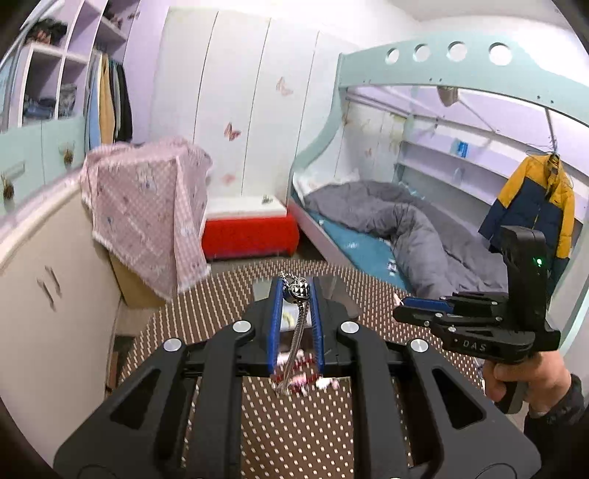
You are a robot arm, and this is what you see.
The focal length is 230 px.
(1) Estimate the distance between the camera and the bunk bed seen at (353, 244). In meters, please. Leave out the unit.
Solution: 1.209
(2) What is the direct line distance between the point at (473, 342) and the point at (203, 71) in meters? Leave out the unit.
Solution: 1.752
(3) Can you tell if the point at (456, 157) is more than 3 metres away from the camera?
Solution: no
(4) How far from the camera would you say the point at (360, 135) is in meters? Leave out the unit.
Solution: 1.849
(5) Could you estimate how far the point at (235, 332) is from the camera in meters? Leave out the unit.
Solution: 0.074
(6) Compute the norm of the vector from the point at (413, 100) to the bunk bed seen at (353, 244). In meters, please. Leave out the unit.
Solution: 1.271
